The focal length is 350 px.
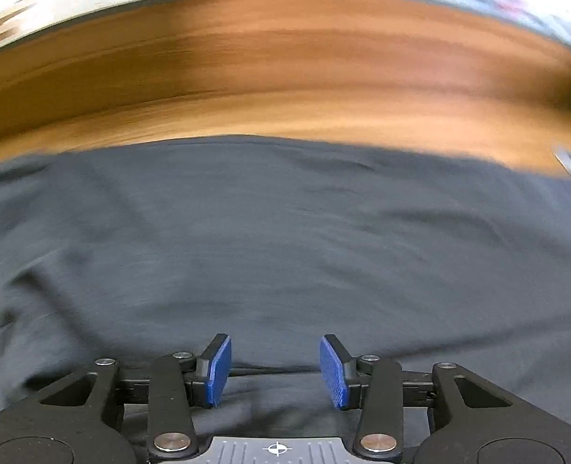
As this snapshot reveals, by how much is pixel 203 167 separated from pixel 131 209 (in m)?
0.070

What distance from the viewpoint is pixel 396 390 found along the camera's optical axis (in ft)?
0.253

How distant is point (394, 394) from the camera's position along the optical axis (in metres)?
0.075

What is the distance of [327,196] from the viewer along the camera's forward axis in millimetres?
277

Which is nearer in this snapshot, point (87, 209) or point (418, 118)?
point (87, 209)

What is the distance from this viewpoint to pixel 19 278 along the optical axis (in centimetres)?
21.4

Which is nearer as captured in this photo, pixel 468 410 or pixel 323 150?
pixel 468 410

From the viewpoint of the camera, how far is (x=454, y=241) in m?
0.254

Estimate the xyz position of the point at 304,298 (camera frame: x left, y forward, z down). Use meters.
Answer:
(-0.012, 0.225, 0.043)

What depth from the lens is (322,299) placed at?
0.740 ft

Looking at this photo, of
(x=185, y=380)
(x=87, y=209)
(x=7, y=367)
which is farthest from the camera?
(x=87, y=209)

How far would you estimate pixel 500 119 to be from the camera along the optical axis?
386 millimetres

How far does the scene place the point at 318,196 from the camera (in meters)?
0.275

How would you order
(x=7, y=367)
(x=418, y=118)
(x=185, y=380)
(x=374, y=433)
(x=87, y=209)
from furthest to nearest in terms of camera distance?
(x=418, y=118) → (x=87, y=209) → (x=7, y=367) → (x=185, y=380) → (x=374, y=433)

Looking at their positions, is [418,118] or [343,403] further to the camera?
[418,118]

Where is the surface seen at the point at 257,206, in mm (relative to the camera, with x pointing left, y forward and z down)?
(21, 263, -19)

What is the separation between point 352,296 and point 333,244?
0.140 feet

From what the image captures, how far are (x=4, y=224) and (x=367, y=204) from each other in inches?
12.71

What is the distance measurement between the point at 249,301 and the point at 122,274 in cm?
9.4

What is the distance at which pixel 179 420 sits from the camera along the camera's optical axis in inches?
2.46

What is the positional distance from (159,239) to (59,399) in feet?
0.606

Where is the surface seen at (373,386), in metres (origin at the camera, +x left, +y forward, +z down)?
(-0.022, 0.080, 0.039)

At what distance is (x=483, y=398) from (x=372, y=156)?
10.21 inches
